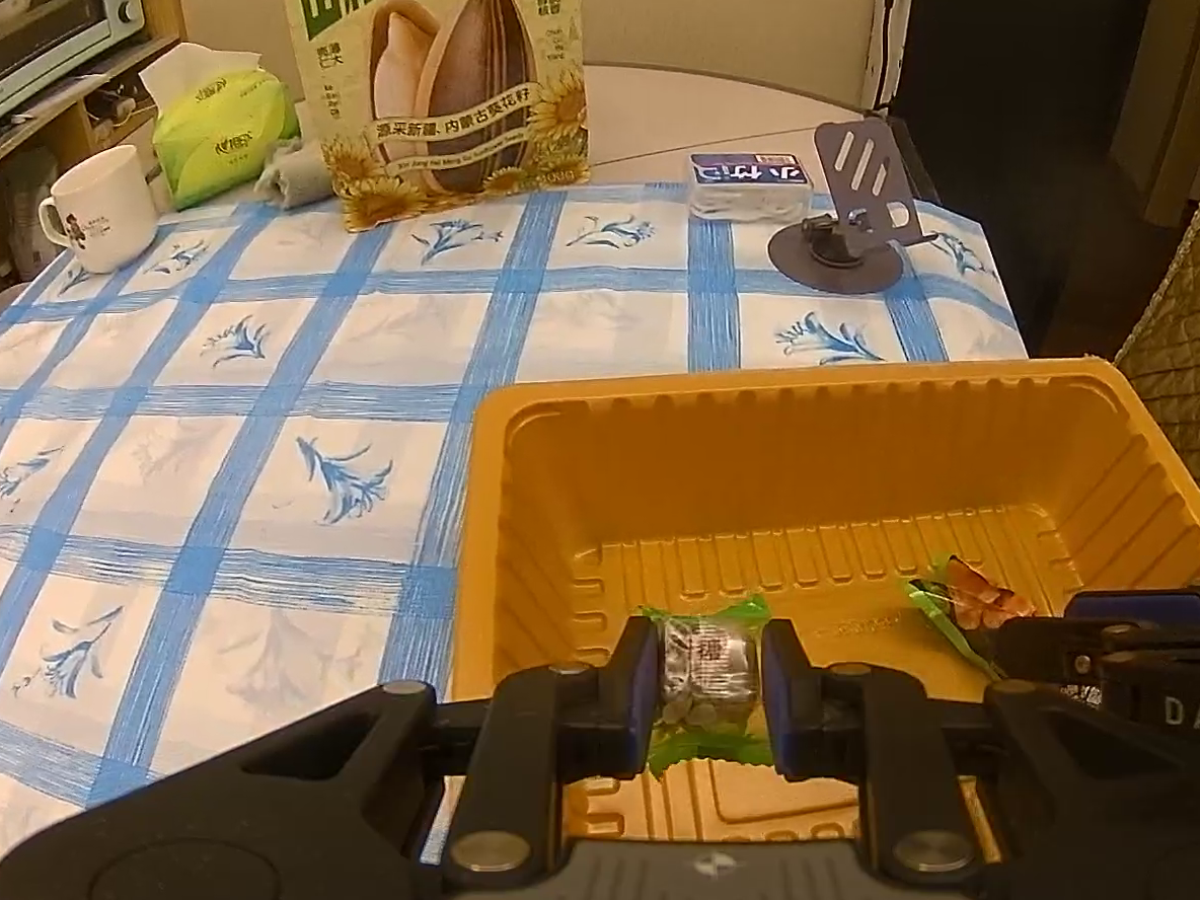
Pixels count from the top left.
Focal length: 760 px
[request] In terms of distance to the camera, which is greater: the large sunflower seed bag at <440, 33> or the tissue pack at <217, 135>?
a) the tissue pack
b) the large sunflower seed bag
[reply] a
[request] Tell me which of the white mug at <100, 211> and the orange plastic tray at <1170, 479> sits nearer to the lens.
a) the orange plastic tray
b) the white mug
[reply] a
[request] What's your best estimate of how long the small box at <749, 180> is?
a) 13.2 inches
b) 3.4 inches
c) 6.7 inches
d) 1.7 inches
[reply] b
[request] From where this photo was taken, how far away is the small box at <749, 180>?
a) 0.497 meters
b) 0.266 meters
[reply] a
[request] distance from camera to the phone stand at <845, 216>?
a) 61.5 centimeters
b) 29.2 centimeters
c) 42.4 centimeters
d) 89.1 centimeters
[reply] c
